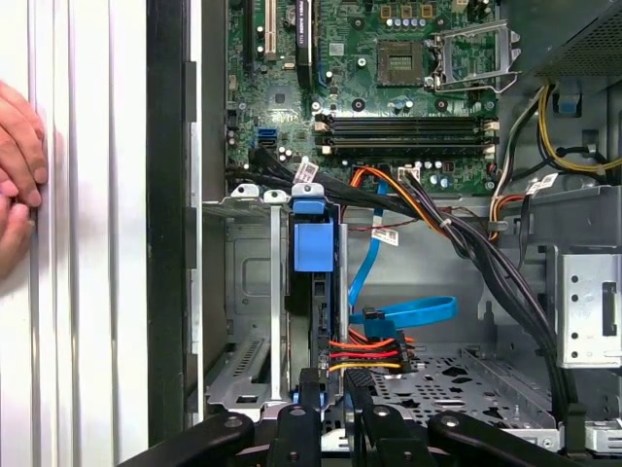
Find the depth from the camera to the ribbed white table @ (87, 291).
37.5 centimeters.

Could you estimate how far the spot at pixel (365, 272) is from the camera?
29.9 centimeters.

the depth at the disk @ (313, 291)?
21.5 centimeters.

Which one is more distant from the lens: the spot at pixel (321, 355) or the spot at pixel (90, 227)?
The spot at pixel (90, 227).

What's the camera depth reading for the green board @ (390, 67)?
34.9 centimeters.

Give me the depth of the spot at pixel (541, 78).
32.2 centimeters.

